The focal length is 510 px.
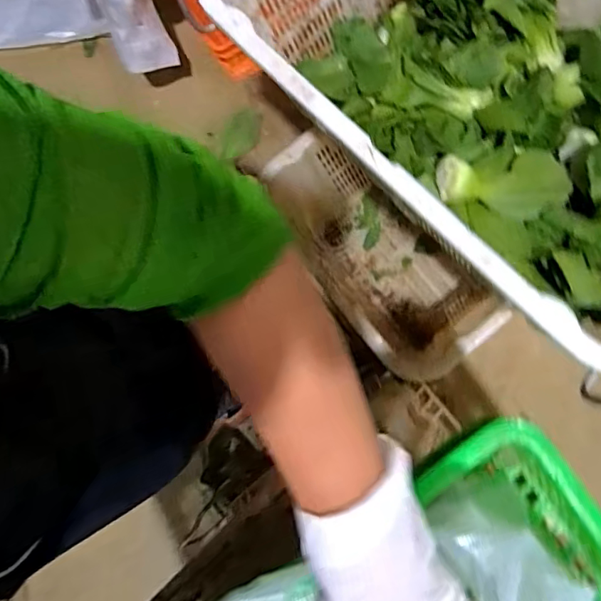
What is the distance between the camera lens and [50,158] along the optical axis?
0.19 meters

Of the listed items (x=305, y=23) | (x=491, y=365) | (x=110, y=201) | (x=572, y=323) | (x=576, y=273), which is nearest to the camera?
(x=110, y=201)

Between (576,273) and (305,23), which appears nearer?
(576,273)

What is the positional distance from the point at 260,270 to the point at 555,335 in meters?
0.33

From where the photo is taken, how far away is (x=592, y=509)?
41.5 cm

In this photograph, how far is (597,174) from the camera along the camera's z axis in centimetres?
55.0

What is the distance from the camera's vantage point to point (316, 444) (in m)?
0.28

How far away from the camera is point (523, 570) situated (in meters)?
0.34

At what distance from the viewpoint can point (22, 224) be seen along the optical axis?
183 millimetres

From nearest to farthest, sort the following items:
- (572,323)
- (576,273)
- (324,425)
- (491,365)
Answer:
(324,425)
(572,323)
(576,273)
(491,365)

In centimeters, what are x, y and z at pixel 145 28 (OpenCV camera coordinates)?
(-33.9, -61.4, 114.5)

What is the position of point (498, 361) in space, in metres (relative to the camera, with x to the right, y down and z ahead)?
(0.445, 0.133, 1.106)

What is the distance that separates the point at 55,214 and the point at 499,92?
0.73 metres

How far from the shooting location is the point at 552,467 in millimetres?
421

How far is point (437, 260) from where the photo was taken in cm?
116.0

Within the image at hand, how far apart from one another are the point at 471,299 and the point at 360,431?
3.053 feet

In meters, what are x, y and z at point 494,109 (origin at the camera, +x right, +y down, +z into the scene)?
(0.291, -0.285, 0.688)

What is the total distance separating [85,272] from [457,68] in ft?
2.22

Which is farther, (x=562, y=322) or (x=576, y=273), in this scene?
(x=576, y=273)

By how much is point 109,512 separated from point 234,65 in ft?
3.44

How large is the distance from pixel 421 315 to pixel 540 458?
0.75m

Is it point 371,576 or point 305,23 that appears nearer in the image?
point 371,576

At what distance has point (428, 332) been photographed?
45.67 inches
